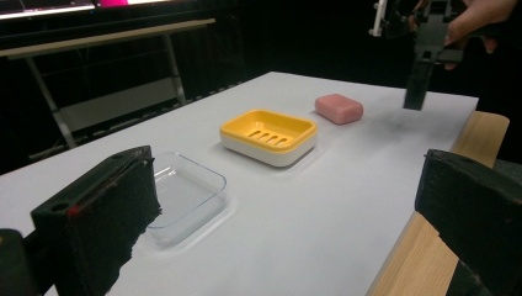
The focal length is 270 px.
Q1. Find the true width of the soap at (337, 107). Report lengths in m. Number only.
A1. 0.081

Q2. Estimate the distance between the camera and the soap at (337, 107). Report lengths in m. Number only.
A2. 0.449

